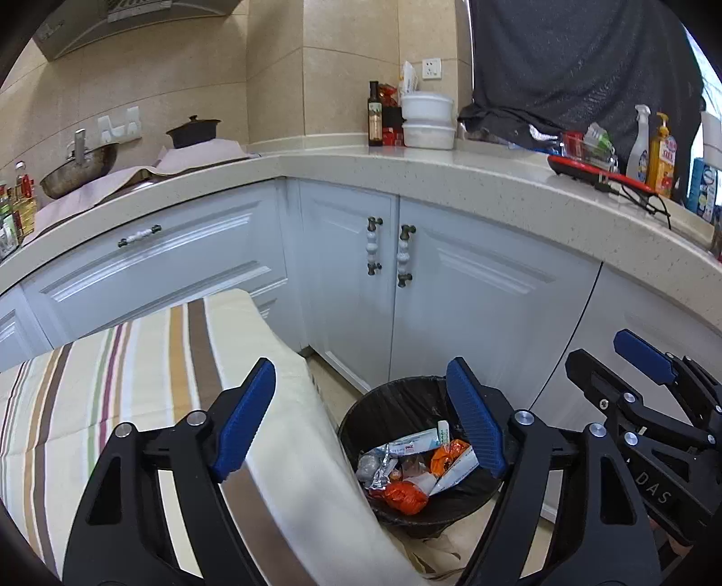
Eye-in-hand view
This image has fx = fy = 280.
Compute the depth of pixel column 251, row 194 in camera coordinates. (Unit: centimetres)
about 66 cm
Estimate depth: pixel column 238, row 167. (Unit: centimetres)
about 59 cm
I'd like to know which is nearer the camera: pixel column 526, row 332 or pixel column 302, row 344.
pixel column 526, row 332
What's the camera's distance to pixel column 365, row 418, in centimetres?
about 44 cm
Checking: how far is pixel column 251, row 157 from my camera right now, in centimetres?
about 63 cm
